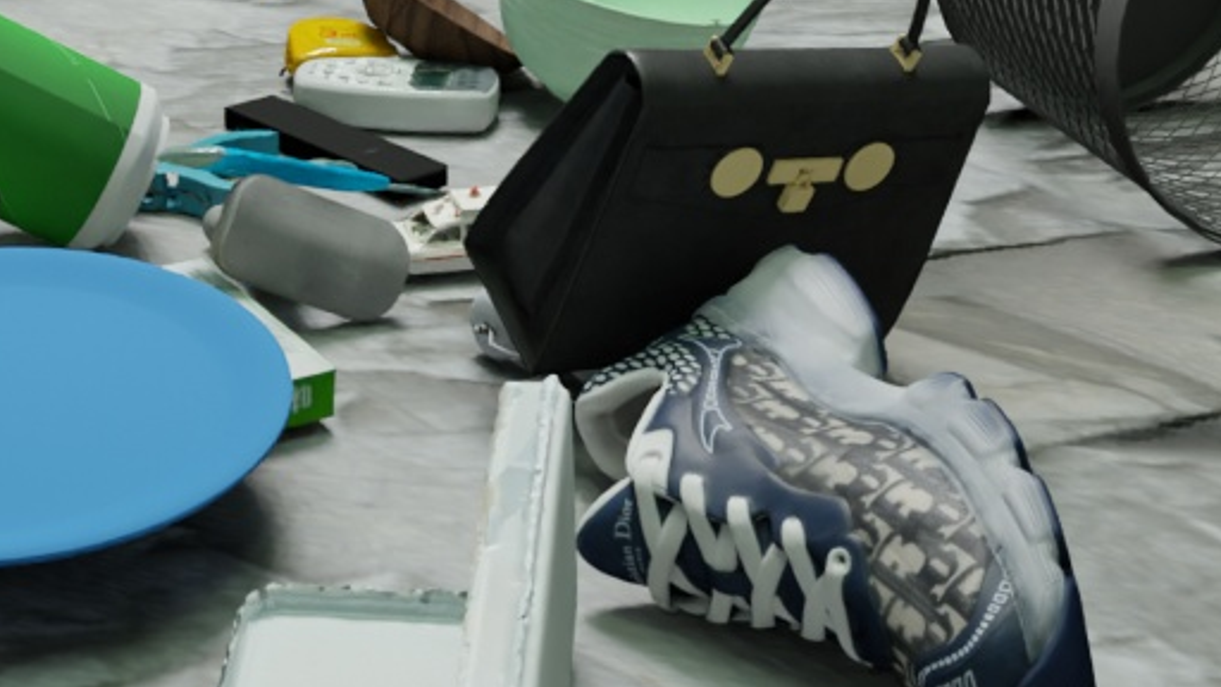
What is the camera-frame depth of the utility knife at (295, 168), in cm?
101.6
